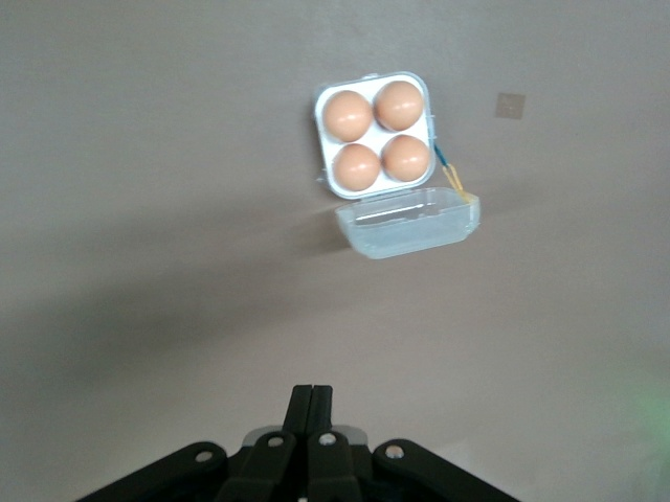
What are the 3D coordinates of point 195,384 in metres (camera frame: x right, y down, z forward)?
(-0.158, 0.142, 0.445)

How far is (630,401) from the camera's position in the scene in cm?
55.2

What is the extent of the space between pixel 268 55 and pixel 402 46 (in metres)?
0.12

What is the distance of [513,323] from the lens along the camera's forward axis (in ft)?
1.58

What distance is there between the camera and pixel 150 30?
0.34m

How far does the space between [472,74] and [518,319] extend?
0.922 ft

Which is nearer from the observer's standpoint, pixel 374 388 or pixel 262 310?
pixel 262 310

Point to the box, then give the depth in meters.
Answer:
(375,137), 0.354 meters

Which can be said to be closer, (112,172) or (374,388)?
(112,172)

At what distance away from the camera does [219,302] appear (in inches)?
16.53

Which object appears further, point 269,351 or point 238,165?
point 269,351

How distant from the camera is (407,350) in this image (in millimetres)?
473

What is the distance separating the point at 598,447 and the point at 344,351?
413 mm

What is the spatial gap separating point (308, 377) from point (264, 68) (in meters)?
0.33

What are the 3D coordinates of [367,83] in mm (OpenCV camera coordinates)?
(26, -149, 350)

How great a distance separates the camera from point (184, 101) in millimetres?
356

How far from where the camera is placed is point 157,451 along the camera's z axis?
46.6cm

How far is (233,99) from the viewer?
14.24 inches
